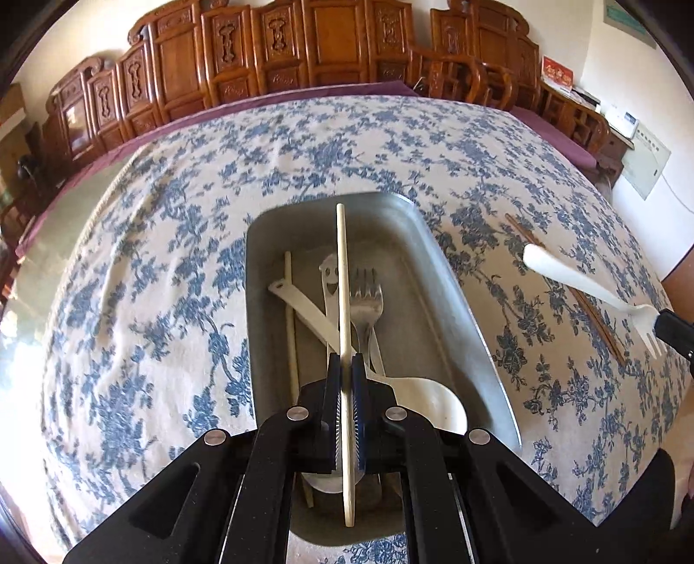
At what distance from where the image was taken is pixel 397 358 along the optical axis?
17.8cm

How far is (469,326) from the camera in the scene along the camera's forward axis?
5.45 inches

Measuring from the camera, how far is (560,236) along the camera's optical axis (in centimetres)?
24.9

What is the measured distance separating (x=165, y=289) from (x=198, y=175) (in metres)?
0.201

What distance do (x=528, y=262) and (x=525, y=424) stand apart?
123 mm

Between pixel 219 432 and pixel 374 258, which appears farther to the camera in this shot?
pixel 374 258

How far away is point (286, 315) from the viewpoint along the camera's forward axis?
19.2 cm

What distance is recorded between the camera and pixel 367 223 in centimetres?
21.0

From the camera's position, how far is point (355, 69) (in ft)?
2.791

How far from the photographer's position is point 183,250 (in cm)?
23.5

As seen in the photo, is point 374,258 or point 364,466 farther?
point 374,258

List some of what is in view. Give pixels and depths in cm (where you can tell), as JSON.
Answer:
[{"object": "tablecloth", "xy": [108, 311]}, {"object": "pale chopstick", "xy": [343, 278]}, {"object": "metal tray", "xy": [436, 282], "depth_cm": 17.5}]

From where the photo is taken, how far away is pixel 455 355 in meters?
0.165

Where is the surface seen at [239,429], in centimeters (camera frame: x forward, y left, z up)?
(15.1, 7.1, -8.9)

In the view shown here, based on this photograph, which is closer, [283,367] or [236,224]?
[283,367]

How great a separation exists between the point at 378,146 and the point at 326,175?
108 millimetres

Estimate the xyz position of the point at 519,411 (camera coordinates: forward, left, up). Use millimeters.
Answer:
(153, -127, -85)

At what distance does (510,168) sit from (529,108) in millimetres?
1325
